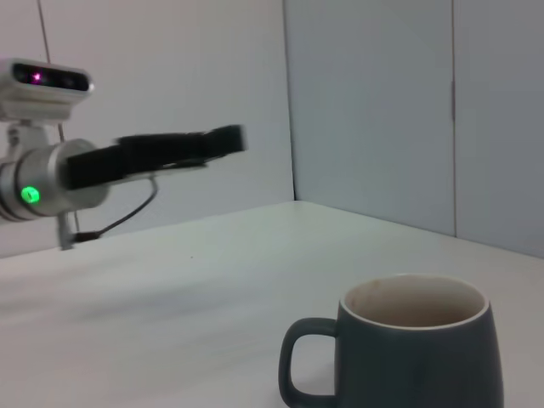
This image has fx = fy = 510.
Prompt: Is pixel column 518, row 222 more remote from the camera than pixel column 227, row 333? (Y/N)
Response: Y

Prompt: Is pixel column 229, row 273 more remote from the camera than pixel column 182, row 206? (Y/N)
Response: N

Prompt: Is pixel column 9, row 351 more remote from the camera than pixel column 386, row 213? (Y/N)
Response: N

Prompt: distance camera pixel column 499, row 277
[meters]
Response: about 0.526 metres

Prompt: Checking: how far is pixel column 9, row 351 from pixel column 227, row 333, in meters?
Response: about 0.187 metres

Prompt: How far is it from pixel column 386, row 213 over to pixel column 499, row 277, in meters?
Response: about 0.269 metres

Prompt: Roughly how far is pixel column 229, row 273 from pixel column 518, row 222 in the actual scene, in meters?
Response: about 0.335 metres

